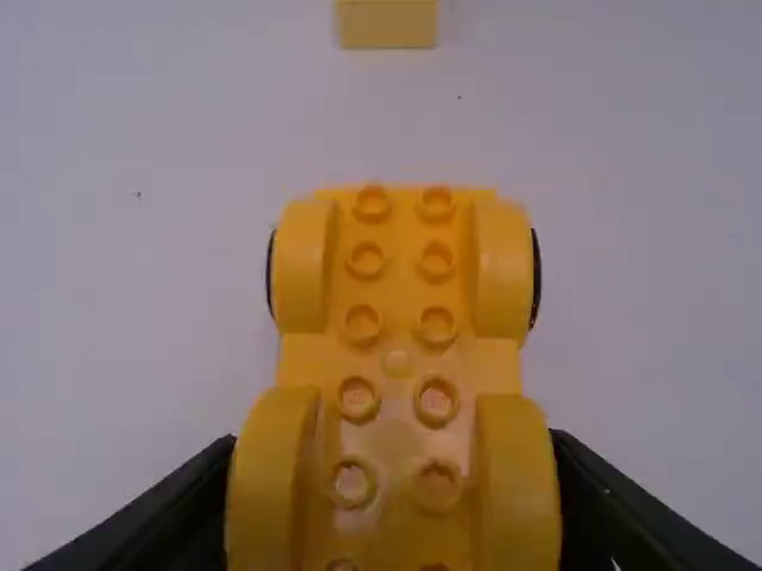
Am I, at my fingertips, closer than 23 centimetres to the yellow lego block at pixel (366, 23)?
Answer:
Yes.
